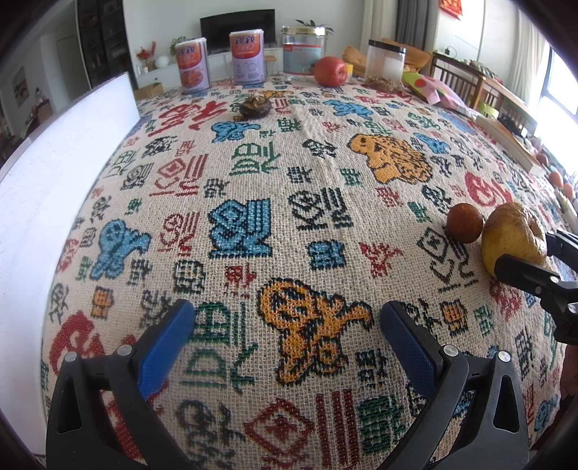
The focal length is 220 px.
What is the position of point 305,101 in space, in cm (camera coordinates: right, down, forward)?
(2.8, -20.5, 28.5)

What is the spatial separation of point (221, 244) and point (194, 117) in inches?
9.26

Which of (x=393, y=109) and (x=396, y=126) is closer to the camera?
(x=396, y=126)

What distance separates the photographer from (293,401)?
0.08m

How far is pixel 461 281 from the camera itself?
116 mm

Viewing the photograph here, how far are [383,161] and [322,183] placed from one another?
7.6cm

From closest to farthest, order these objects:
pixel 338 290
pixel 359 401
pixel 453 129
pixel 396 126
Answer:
pixel 359 401
pixel 338 290
pixel 396 126
pixel 453 129

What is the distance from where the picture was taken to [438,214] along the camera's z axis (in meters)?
0.15

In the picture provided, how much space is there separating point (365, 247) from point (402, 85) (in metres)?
0.57

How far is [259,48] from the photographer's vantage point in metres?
0.30

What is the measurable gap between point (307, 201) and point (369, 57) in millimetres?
432

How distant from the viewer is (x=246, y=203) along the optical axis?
15.7 cm

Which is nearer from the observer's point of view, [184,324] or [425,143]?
[184,324]

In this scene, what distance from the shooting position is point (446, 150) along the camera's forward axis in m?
0.22

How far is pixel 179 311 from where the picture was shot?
9.2 centimetres

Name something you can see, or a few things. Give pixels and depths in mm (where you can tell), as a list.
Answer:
- red apple (330,71): 311 mm
- glass jar (303,51)
- clear container (385,62)
- dark fruit (255,107): 231 mm
- book (506,134)
- white board (54,181)

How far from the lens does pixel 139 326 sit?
0.10 meters

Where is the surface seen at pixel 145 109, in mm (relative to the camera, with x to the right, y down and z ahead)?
(-286, -263, 330)
